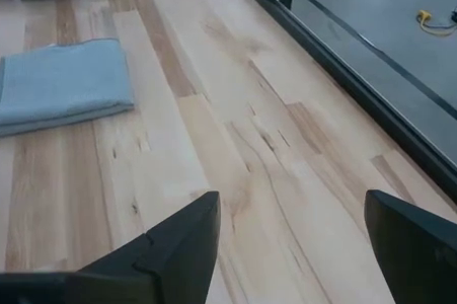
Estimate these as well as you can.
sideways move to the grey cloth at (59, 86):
Left: 9.9 inches
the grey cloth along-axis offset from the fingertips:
11.6 inches
